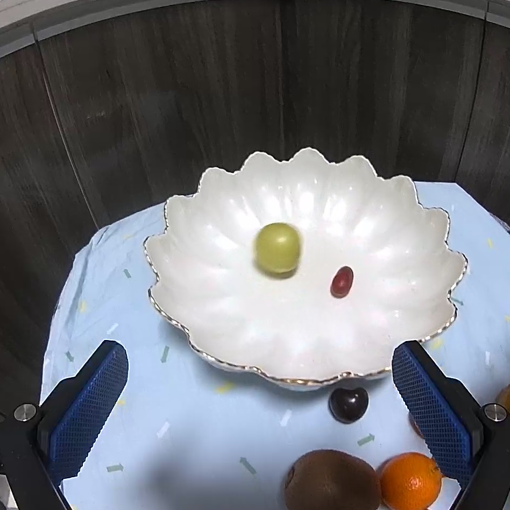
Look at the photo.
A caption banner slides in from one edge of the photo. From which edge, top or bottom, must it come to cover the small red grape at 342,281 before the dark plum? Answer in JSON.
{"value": "top"}
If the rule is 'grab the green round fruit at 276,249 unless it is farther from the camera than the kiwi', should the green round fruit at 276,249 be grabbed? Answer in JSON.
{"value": "no"}
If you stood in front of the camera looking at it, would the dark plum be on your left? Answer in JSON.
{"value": "yes"}
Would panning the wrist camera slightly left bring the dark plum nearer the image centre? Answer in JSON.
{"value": "no"}
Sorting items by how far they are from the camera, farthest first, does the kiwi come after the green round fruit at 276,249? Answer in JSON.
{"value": "yes"}
